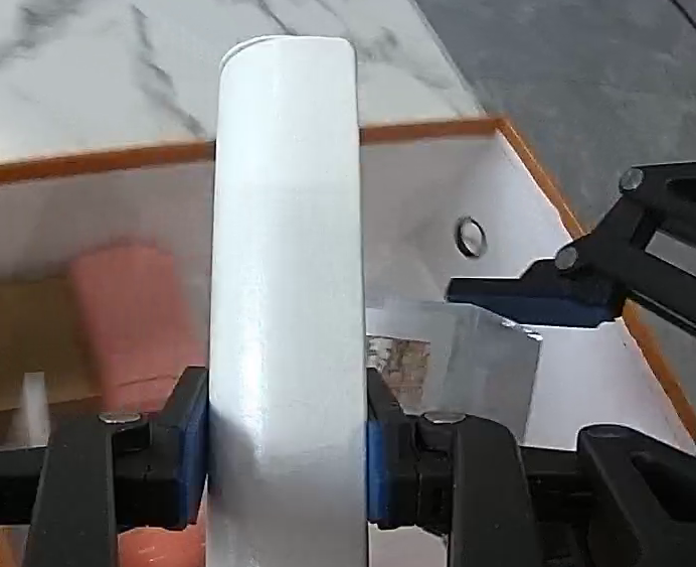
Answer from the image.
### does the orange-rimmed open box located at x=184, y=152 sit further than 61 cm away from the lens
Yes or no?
No.

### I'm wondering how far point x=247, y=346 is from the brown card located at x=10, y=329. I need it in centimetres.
~19.9 cm.

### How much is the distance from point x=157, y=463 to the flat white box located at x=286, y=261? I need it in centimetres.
~4.3 cm.

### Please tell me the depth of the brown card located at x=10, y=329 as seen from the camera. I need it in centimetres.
~28.7 cm.

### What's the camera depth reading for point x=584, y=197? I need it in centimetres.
~132.2 cm.

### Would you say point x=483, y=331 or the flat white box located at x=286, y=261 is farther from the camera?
Point x=483, y=331.

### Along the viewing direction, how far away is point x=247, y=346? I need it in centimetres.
~12.9 cm.

